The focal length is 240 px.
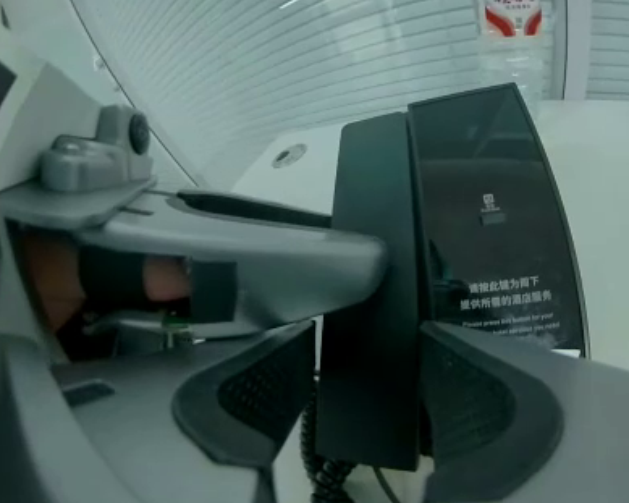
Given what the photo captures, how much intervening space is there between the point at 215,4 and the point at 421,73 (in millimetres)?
401

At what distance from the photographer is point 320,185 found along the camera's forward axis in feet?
1.02

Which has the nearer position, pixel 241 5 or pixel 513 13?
pixel 513 13

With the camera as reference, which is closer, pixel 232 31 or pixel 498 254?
pixel 498 254

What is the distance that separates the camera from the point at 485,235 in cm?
9.6

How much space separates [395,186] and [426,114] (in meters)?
0.06

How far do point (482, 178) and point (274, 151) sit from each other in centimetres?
40.6

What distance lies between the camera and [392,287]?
10.7 centimetres

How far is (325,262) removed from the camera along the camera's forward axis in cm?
8.6

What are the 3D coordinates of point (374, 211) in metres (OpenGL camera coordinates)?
(0.031, 0.021, -0.125)

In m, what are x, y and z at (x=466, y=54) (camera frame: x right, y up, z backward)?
(0.203, 0.277, -0.228)

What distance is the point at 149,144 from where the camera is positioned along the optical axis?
793 millimetres

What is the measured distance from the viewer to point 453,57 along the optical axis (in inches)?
9.54

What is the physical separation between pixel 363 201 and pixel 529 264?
0.09 m

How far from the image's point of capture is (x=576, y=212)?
128 mm

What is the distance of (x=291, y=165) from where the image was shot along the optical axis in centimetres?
37.2

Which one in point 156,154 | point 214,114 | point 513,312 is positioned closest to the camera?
point 513,312

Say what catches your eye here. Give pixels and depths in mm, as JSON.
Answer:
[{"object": "handset", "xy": [371, 283], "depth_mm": 97}]
